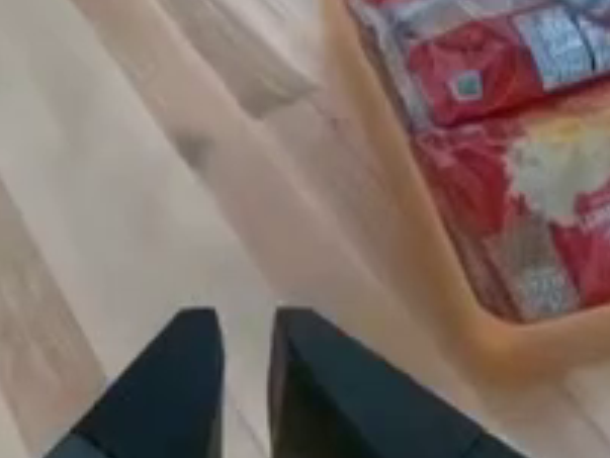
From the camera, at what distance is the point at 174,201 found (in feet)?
1.65

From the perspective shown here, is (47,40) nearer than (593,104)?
No

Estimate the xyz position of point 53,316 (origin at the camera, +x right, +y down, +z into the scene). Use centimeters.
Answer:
(-12.3, 4.3, 46.7)

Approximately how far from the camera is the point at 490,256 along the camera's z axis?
0.40m

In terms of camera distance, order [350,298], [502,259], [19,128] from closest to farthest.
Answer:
1. [502,259]
2. [350,298]
3. [19,128]

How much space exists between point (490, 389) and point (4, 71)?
12.87 inches

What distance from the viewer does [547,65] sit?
0.45 meters

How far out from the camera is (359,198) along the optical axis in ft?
1.64

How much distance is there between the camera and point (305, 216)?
493mm

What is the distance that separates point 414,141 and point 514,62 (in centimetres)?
5.8

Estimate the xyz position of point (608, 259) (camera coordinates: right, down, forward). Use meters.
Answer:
(0.115, 0.011, 0.404)

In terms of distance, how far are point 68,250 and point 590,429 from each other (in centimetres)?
25.4

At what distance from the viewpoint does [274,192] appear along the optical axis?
1.647ft

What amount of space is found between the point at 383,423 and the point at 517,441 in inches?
14.46

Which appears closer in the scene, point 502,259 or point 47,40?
point 502,259

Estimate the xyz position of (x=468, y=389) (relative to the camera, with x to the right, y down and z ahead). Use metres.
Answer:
(0.068, 0.069, 0.443)

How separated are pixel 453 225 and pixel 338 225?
81mm

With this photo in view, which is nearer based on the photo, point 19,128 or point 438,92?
point 438,92

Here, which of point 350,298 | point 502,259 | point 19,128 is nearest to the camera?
point 502,259

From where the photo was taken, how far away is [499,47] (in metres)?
0.45

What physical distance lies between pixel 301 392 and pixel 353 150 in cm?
42.6

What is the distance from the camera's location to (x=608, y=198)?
42.0 centimetres

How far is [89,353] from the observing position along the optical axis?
45.4cm
